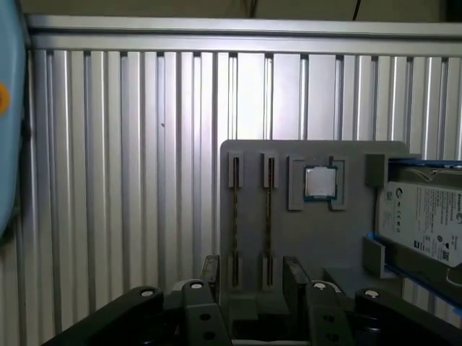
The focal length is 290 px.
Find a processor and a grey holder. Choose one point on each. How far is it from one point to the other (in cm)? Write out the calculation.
Processor: pixel (319, 182), depth: about 30.1 cm
Grey holder: pixel (346, 238), depth: about 31.6 cm
Offset across the image: about 7.2 cm
Depth offset = 31.6 - 30.1 = 1.5 cm
Straight-line distance = sqrt(offset across the image^2 + depth offset^2) = sqrt(7.2^2 + 1.5^2) = 7.4 cm
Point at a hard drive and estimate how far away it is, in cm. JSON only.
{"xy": [422, 217], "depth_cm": 24.0}
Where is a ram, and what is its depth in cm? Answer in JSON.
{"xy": [268, 209], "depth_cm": 31.0}
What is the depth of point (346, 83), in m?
0.31
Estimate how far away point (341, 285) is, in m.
0.28
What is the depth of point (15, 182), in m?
0.28
